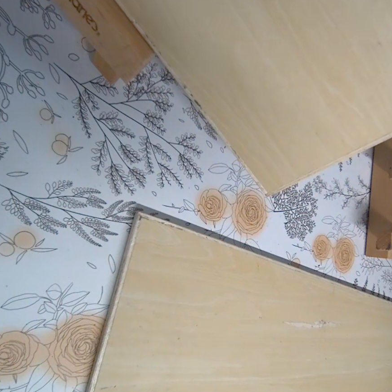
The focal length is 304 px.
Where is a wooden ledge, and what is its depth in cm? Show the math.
Pixel: (106, 34)
Endpoints: (78, 29), (114, 0)
Size in pixels = sqrt((114 - 78)^2 + (29 - 0)^2) = 46 px
Real size: about 2.4 cm
Depth = focal length * real size / size in pixels = 304 * 2.4 / 46 = 15.9 cm
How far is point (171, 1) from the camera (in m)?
0.157
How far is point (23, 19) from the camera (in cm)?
18.7
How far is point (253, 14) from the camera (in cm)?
15.0
